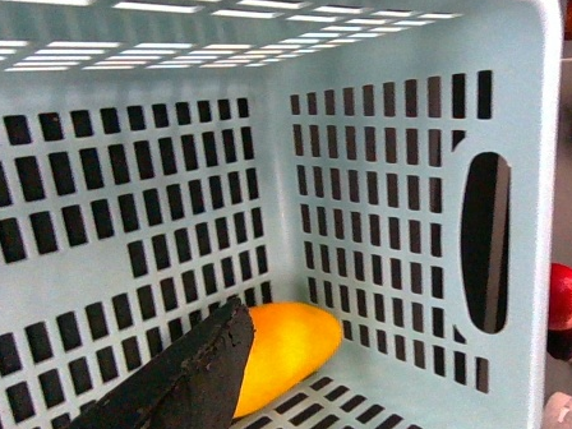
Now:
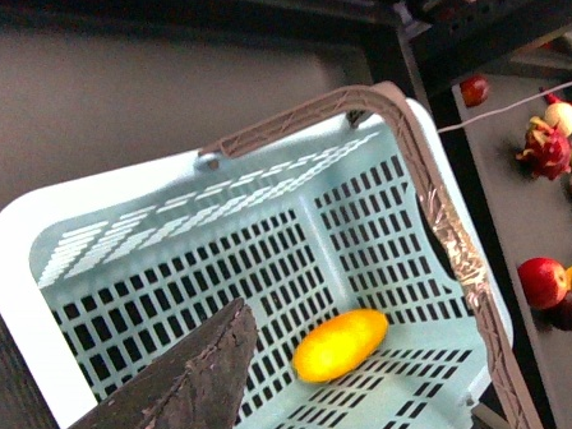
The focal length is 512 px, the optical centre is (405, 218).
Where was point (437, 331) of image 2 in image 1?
[416, 385]
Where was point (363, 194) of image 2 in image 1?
[376, 121]
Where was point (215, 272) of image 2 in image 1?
[44, 173]
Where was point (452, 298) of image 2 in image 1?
[461, 351]
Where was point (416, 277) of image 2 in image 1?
[415, 294]
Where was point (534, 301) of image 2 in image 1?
hidden
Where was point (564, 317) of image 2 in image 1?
[562, 343]
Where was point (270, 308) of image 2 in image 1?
[145, 262]
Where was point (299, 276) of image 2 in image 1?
[221, 217]
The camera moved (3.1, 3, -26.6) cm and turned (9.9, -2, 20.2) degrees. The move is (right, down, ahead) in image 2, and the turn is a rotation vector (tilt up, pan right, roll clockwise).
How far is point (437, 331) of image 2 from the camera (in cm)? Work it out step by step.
Match in image 1: (416, 385)
Lens distortion: small
Corrected for the turn = (416, 385) rotated by (-9.9, 2, -20.2) degrees = (513, 470)
Parallax in y = 470 - 331 = 139 px
Pixels from centre = 470 - 218 = 252 px
Depth = (focal length * move down - pixels from centre * move ahead) / parallax = (512 * 3 - 252 * (-26.6)) / 139 = (1536 - (-6703.2)) / 139 = 8239.2 / 139 = 59.3 cm
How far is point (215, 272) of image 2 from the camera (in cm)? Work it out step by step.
Match in image 1: (44, 173)
Lens distortion: small
Corrected for the turn = (44, 173) rotated by (-9.9, 2, -20.2) degrees = (85, 384)
Parallax in x = 85 - 215 = -130 px
Pixels from centre = 85 - 405 = -320 px
Depth = (focal length * move right - pixels from centre * move ahead) / parallax = (512 * 3.1 - (-320) * (-26.6)) / (-130) = (1587.2 - 8512) / (-130) = -6924.8 / (-130) = 53.3 cm
